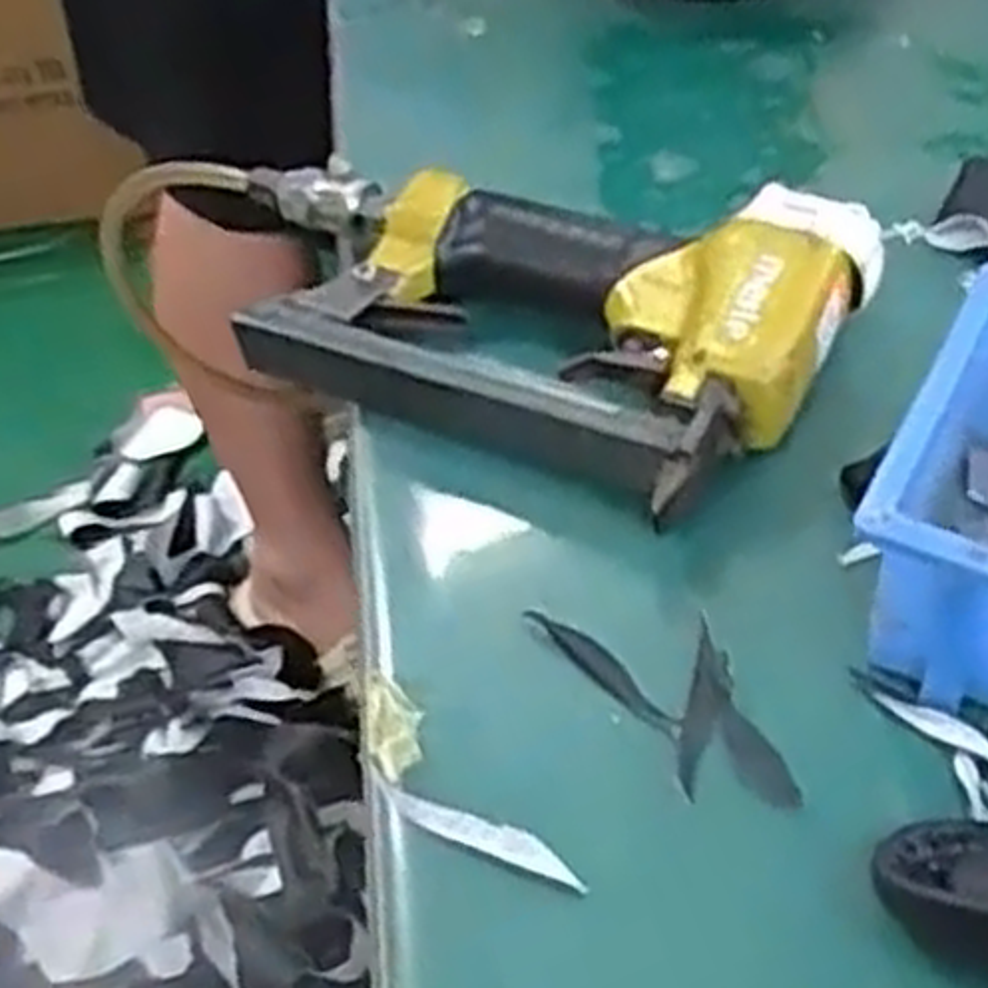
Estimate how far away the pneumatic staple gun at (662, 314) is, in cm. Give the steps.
Edge pixels: (233, 318), (833, 347)
Real size ≈ 21.6 cm
Apparent size = √((833 - 233)² + (347 - 318)²) = 601 px
Focal length ≈ 1540 px
Distance from the camera = focal length × real size / apparent size = 1540 × 21.6 / 601 = 55.3 cm
